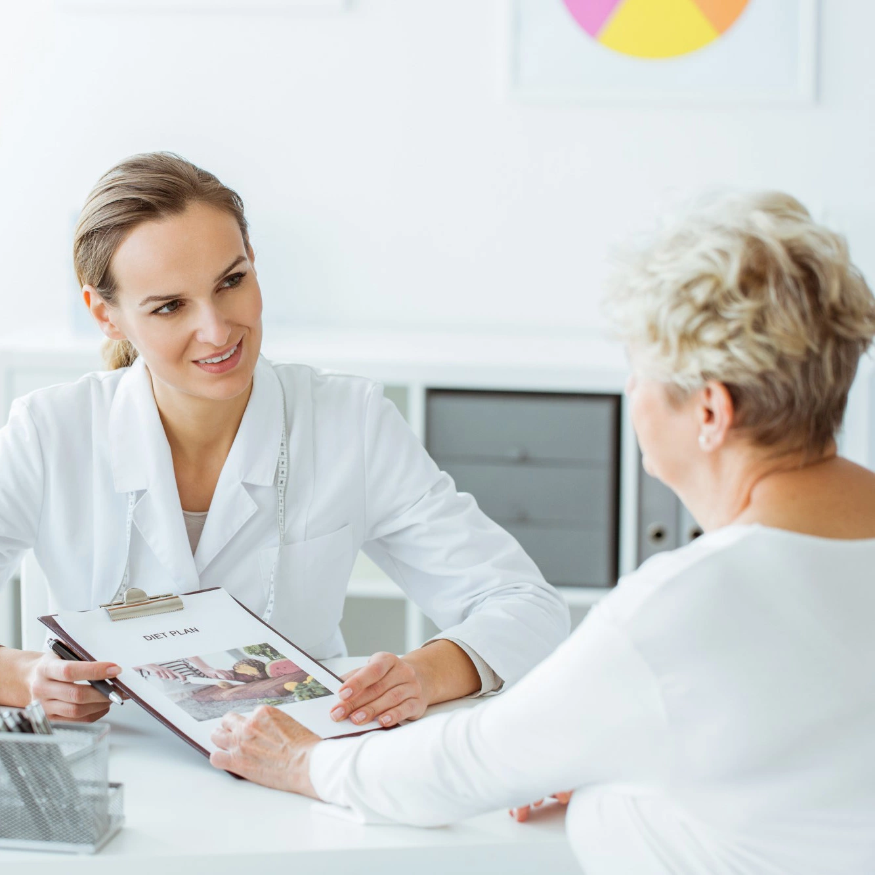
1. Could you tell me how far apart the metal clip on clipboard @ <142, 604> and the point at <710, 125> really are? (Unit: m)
1.590 metres
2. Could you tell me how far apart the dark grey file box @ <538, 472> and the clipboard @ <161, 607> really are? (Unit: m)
1.090 metres
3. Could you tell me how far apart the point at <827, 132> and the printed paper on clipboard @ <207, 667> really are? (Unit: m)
1.698 metres
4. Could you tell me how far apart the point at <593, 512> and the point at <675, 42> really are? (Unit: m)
0.818 metres
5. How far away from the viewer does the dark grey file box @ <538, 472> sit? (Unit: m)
2.621 metres
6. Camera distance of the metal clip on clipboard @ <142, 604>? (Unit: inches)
63.7 inches
